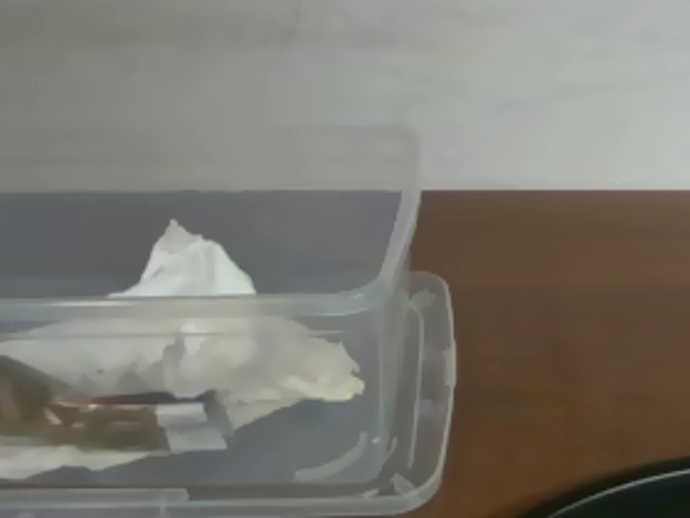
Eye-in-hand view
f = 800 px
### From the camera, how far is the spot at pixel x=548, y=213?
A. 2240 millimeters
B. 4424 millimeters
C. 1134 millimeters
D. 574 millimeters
D.

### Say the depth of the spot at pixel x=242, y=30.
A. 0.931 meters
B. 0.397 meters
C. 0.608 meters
C.

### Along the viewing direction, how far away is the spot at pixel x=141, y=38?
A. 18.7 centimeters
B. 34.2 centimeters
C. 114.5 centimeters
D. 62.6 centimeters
D.

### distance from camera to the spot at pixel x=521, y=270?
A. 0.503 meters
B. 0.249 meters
A.

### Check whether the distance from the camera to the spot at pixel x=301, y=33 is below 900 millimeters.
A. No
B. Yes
B.

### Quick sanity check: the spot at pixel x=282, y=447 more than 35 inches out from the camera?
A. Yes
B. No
B.

